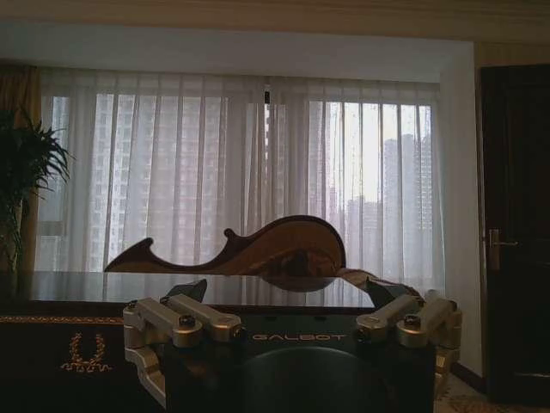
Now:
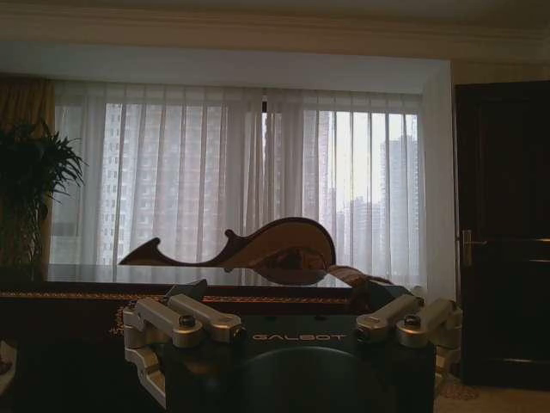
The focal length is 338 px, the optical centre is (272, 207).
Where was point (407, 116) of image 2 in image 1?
[421, 108]
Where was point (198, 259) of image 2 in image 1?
[196, 261]
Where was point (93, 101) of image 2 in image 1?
[82, 92]
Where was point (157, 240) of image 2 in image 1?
[150, 240]
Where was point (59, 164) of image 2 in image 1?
[44, 158]
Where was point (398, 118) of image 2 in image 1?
[411, 109]
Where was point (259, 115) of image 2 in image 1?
[262, 107]
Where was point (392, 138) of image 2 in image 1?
[404, 132]
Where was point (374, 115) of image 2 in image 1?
[385, 107]
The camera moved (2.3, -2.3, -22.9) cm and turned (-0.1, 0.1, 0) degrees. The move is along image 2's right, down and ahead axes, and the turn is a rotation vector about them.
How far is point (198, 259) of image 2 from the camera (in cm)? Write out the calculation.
In image 1: (196, 261)
Lens distortion: small
Corrected for the turn = (196, 261) rotated by (0.1, -0.1, 0) degrees = (195, 260)
Shift in x = 195 - 198 = -3 px, too small to triangulate
Depth ~ 307.1 cm
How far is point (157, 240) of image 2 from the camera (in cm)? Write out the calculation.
In image 1: (150, 240)
Lens distortion: small
Corrected for the turn = (150, 240) rotated by (0.1, -0.1, 0) degrees = (149, 239)
Shift in x = 149 - 157 = -8 px, too small to triangulate
Depth ~ 252.5 cm
